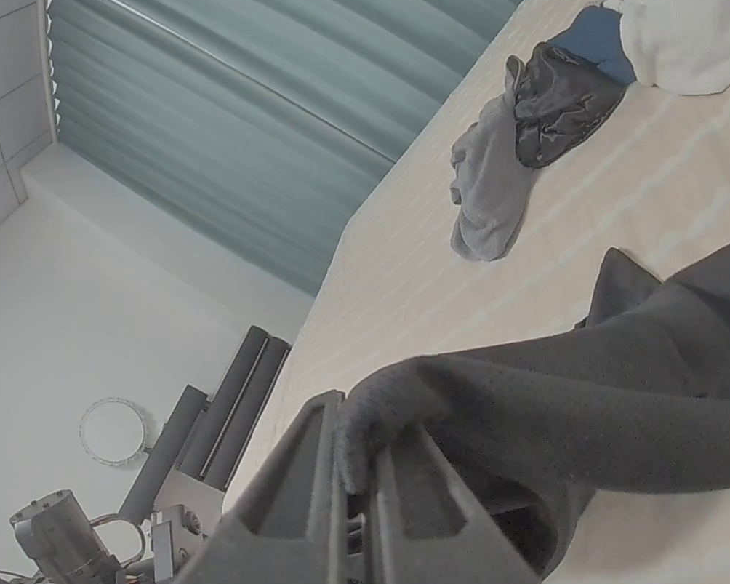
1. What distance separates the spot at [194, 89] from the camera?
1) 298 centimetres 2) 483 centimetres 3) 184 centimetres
3) 184 centimetres
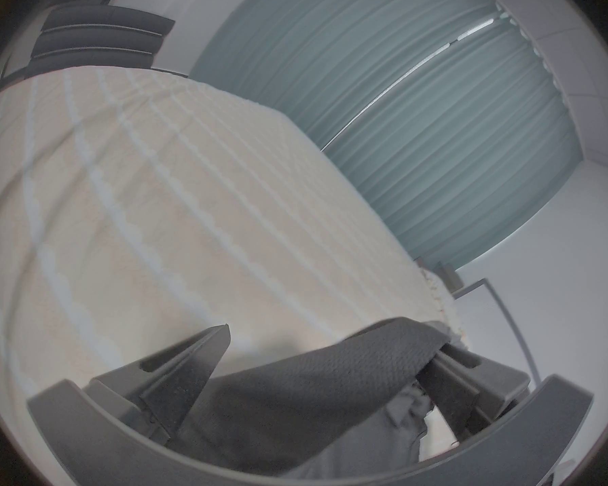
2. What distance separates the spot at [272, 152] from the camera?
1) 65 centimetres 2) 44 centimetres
2) 44 centimetres
